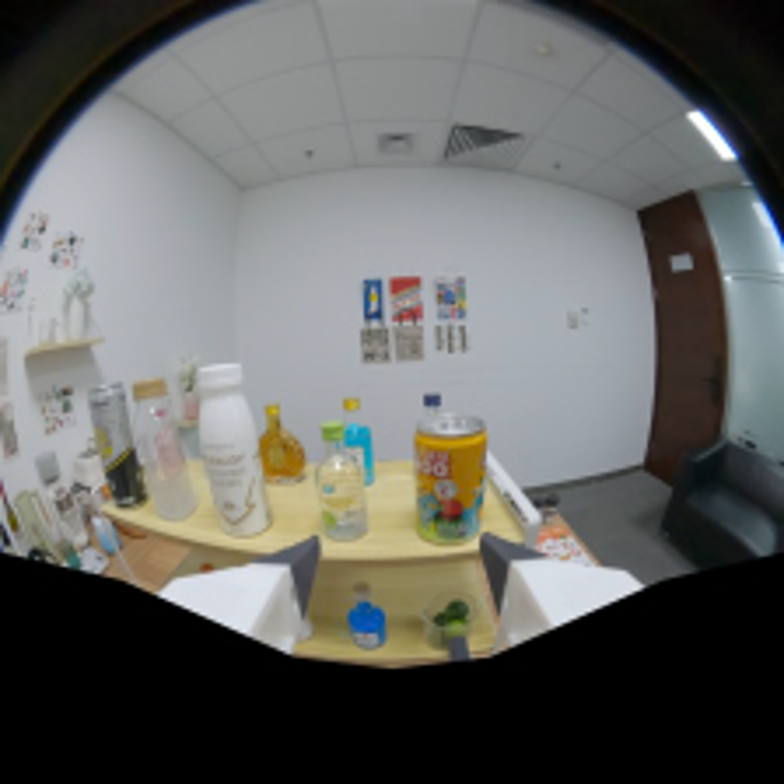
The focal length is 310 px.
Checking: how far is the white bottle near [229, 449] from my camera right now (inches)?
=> 8.4
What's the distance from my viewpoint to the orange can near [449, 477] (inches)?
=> 8.0
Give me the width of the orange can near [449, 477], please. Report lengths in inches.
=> 1.9
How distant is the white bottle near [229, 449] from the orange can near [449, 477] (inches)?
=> 6.6
